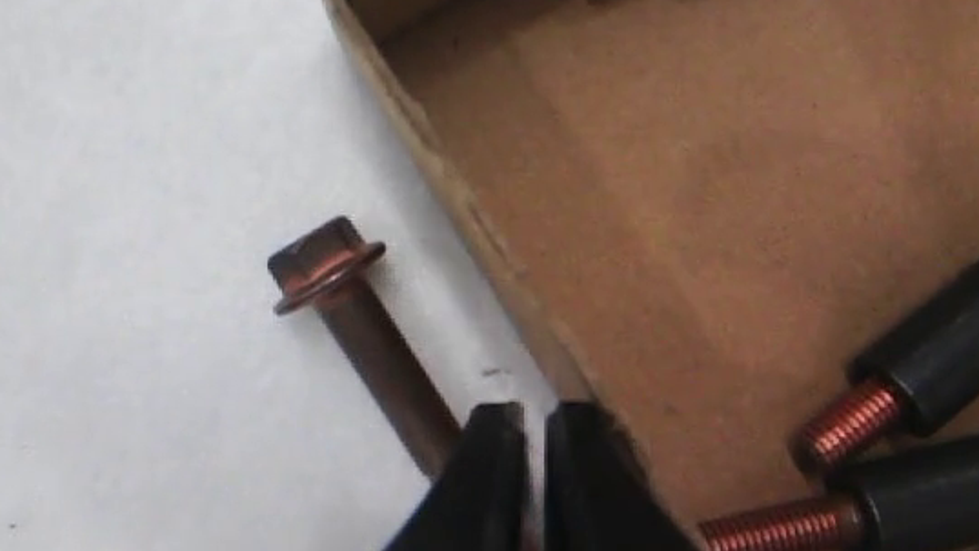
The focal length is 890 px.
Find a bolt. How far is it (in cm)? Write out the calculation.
Position in the image: (321, 268)
Endpoints: (296, 242), (450, 409)
Size in the image = √((450 - 296)² + (409 - 242)²) = 227 px
Actual size ≈ 3.9 cm
Distance = focal length · actual size / size in the image = 890 · 3.9 / 227 = 15.3 cm
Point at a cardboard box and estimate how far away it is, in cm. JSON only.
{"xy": [708, 175], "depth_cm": 17.3}
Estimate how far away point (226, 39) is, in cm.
16.0
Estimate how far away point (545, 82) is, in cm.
16.7
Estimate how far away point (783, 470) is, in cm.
17.4
